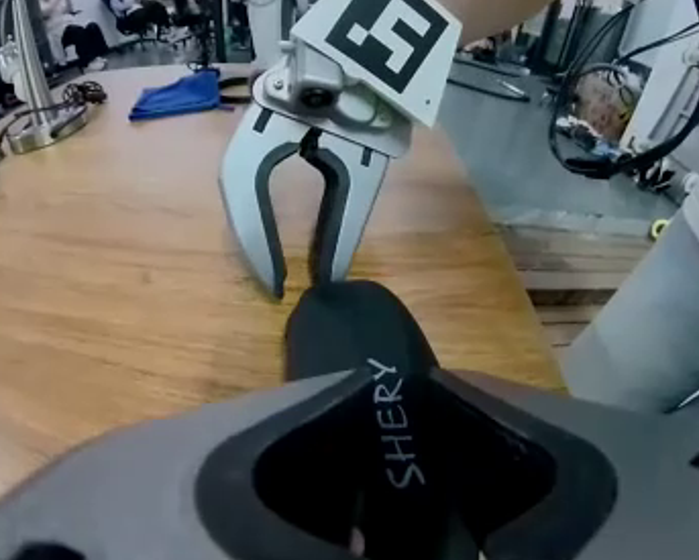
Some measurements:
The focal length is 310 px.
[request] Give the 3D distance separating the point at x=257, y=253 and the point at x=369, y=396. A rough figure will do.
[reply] About 11 cm, straight-line.
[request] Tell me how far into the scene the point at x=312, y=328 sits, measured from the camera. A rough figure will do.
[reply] About 14 cm from the camera.
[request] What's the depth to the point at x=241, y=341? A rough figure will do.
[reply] It's 19 cm away.
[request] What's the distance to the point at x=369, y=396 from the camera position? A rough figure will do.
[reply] The depth is 10 cm.
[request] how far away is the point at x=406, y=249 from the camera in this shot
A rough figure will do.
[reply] The point at x=406, y=249 sits about 25 cm away.
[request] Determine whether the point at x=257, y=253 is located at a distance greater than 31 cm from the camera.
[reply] Nope
